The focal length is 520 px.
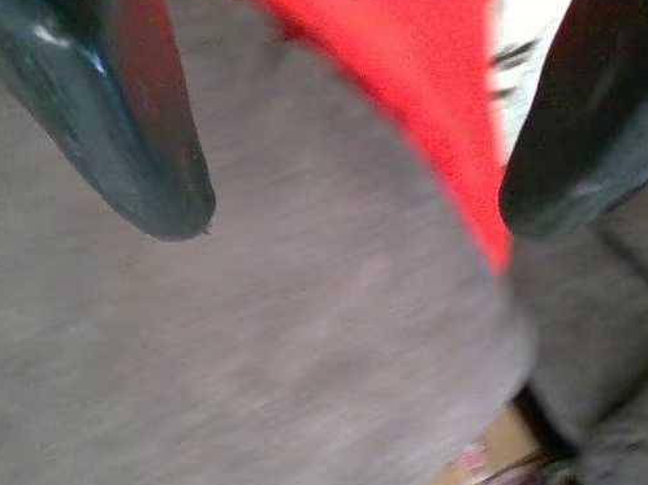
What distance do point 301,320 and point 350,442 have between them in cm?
6.5

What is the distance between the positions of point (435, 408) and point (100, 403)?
13.5cm

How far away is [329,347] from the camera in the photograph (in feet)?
0.628

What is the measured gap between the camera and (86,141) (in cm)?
6.3

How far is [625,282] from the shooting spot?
81.2cm

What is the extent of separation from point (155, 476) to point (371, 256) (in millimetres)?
118

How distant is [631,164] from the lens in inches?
2.65

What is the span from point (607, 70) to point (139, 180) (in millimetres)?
63

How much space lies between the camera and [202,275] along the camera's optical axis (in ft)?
0.573

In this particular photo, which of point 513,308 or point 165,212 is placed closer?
point 165,212

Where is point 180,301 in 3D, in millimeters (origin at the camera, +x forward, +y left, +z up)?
(176, 48, -20)

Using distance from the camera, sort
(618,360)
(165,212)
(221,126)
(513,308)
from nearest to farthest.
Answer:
(165,212) < (221,126) < (513,308) < (618,360)

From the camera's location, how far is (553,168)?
80 millimetres

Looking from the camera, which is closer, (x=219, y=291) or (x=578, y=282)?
(x=219, y=291)

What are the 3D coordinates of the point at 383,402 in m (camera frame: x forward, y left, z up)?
(0.209, -0.024, -0.066)

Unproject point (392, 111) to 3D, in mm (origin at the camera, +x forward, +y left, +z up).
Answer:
(247, -33, 63)

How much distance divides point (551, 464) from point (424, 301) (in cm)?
78.7

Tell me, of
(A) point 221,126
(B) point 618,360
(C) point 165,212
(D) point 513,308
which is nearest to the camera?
(C) point 165,212

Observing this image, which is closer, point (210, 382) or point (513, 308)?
point (210, 382)

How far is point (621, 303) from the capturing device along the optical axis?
80.5cm

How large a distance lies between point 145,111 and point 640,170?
6.6 centimetres

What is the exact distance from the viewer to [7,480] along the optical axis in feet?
0.635

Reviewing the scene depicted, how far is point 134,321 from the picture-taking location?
17.6 cm
